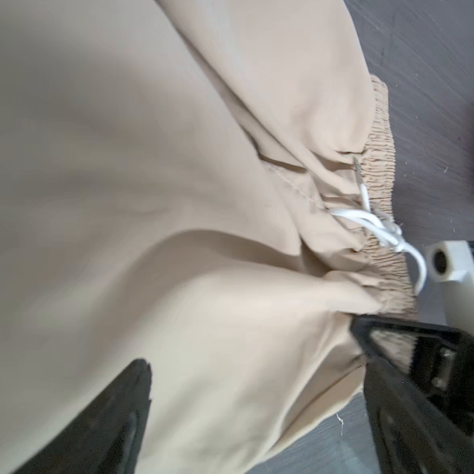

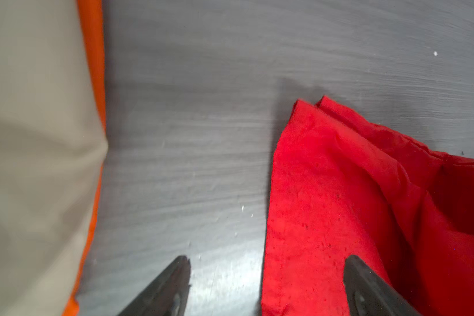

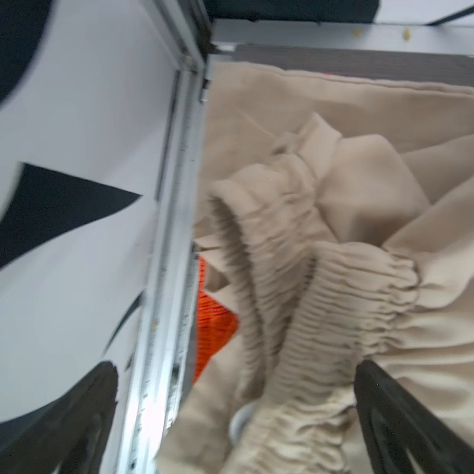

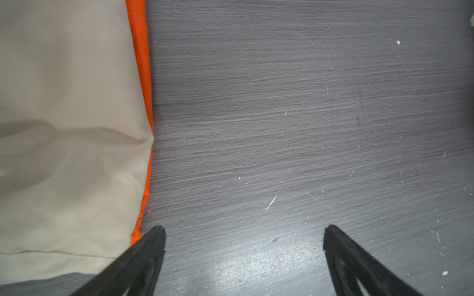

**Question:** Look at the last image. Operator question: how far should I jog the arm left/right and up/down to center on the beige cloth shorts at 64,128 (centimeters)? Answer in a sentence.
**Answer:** You'd go 16.3 cm left and 3.0 cm up.

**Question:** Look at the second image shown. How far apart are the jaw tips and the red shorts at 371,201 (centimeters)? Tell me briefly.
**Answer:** approx 20.3 cm

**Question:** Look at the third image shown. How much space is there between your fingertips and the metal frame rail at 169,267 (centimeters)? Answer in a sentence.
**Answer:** The metal frame rail at 169,267 is 17.4 cm away.

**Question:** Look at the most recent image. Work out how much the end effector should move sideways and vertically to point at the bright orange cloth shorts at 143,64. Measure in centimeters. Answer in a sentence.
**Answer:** The offset is 11.5 cm left and 7.7 cm up.

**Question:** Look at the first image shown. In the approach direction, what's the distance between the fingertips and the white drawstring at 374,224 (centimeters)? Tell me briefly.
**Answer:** Looks like 13.0 cm.

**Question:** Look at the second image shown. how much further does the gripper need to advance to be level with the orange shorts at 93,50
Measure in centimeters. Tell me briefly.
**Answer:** Estimated 7.9 cm.

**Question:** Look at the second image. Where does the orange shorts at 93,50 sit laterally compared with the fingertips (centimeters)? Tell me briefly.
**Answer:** Maybe 10.7 cm left.

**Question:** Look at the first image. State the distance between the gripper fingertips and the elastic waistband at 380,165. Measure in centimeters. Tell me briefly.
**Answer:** Approximately 22.3 cm.

